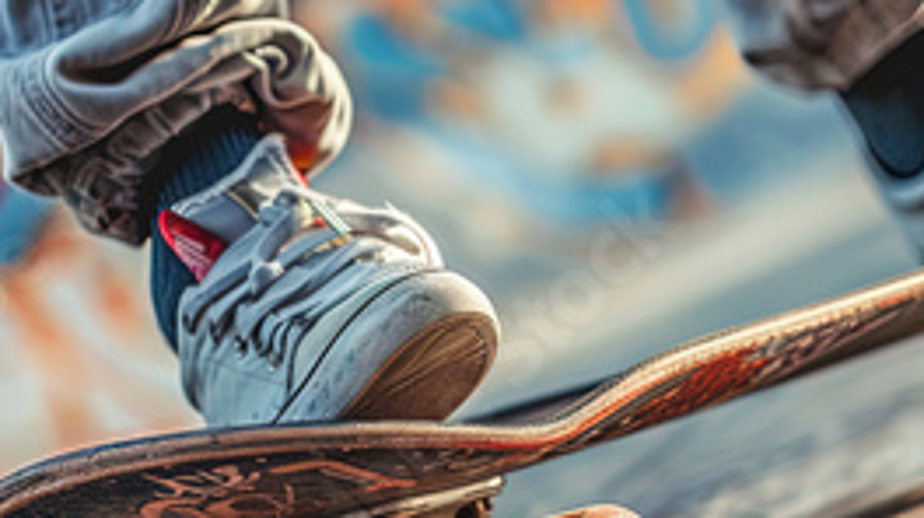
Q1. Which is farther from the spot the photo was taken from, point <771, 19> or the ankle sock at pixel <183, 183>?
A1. point <771, 19>

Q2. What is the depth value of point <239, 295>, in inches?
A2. 34.6 in

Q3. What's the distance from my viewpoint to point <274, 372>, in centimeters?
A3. 84.7 cm

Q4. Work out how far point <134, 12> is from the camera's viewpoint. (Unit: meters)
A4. 0.910 m

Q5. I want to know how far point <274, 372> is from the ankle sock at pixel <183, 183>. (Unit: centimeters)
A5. 13.9 cm

